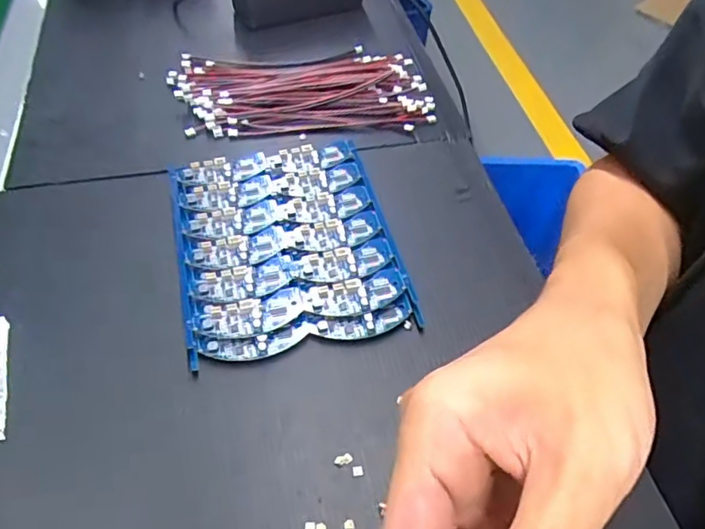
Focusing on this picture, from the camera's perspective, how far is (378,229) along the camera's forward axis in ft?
1.25

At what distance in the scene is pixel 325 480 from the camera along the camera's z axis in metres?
0.29

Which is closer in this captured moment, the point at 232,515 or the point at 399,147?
the point at 232,515

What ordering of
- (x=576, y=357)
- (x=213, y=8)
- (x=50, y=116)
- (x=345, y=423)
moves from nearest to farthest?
(x=576, y=357), (x=345, y=423), (x=50, y=116), (x=213, y=8)

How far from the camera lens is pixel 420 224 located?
0.40 meters

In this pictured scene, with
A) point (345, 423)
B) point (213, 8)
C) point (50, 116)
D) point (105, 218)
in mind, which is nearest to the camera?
point (345, 423)

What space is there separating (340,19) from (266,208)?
11.74 inches

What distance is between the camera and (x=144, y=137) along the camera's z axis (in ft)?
1.49

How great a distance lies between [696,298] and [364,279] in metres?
0.18

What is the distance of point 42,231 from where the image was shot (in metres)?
0.38

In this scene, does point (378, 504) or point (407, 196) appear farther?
point (407, 196)

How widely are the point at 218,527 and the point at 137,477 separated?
0.05 metres

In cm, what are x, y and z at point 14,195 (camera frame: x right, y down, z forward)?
(-24.2, -4.9, 40.2)

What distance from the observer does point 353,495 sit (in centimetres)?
28.5

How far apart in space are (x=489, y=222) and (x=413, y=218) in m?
0.05

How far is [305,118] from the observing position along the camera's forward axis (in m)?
0.47

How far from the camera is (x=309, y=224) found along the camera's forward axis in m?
0.38

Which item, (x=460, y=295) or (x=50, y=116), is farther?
(x=50, y=116)

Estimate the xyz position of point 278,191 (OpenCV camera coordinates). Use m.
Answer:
(-0.052, -0.052, 0.401)

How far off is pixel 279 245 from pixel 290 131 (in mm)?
135

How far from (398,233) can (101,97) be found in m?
0.28

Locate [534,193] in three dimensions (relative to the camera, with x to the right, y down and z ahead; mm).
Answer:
(374, -147, 1158)

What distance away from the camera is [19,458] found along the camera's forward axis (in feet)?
0.94
